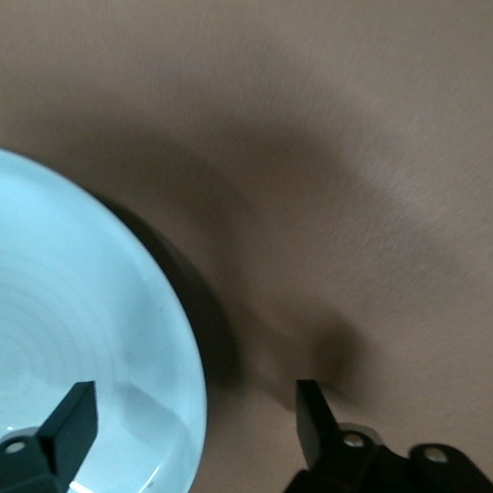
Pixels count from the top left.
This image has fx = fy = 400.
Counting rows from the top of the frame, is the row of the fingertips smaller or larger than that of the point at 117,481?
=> smaller
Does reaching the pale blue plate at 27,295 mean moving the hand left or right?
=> left
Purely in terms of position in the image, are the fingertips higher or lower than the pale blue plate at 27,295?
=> lower
